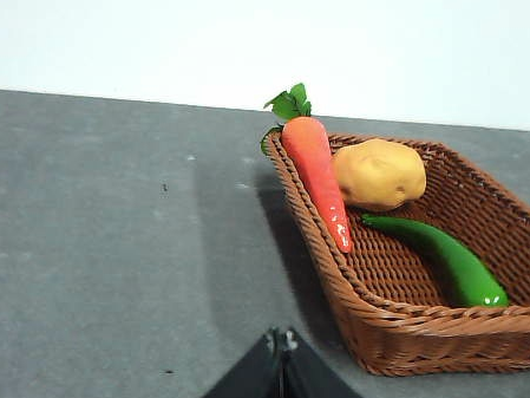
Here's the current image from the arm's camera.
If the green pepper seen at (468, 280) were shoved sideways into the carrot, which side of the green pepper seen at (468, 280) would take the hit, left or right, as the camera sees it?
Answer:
left
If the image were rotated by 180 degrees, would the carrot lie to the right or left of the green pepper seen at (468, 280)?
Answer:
right
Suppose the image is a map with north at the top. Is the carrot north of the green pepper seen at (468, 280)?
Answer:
yes
